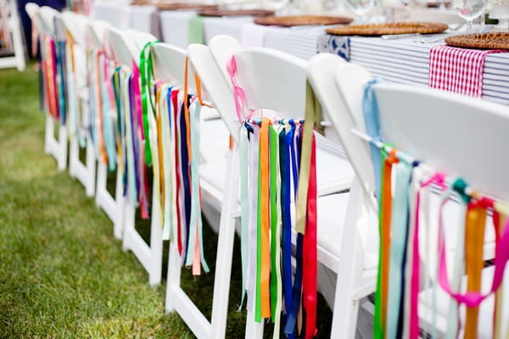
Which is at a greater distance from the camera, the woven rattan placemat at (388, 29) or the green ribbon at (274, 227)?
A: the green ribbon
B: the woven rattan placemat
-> B
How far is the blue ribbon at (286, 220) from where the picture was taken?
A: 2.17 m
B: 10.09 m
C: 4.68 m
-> A
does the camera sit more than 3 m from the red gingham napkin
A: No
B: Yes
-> A
